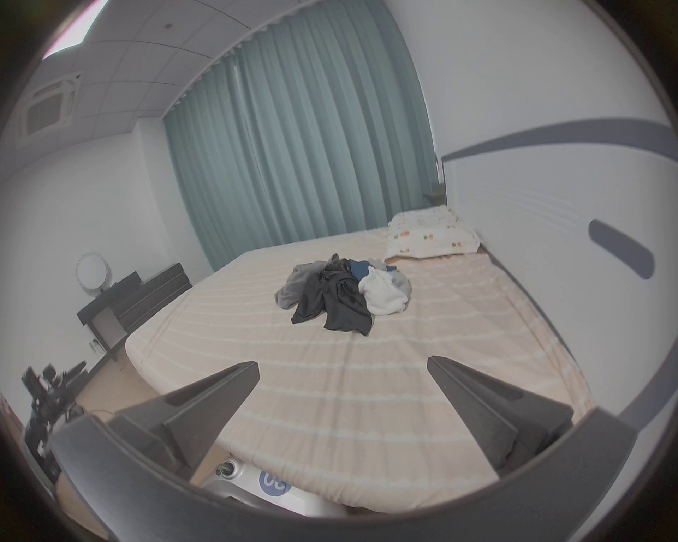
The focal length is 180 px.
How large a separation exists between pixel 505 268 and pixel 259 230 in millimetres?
2265

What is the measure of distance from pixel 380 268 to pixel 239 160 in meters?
2.085

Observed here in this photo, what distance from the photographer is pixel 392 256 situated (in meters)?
0.787

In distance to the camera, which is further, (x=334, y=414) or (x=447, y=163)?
(x=447, y=163)

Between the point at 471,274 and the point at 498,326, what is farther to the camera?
the point at 471,274

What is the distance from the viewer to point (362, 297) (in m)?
0.567

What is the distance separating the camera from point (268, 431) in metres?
0.281

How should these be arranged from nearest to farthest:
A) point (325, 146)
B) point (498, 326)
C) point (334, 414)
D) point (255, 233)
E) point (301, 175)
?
1. point (334, 414)
2. point (498, 326)
3. point (325, 146)
4. point (301, 175)
5. point (255, 233)

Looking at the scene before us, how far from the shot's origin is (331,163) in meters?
1.534

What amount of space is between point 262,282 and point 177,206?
2.547 metres

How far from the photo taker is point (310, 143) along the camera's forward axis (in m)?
1.481

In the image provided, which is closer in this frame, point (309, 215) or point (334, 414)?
point (334, 414)

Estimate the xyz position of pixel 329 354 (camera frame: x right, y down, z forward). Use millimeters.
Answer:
(-22, 212, 442)

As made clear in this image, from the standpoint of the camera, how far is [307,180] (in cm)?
166.5

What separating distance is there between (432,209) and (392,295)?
36.57 inches

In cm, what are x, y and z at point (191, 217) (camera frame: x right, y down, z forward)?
(-230.3, -83.7, 231.9)

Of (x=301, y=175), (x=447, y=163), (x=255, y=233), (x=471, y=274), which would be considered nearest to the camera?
(x=471, y=274)

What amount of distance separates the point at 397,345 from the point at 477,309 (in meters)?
0.254

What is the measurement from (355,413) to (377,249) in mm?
825

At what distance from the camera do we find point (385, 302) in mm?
523

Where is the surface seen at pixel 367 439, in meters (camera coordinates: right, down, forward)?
(0.049, 0.285, 0.241)

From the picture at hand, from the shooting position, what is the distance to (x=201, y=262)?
2.549 metres

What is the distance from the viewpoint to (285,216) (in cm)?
191.5
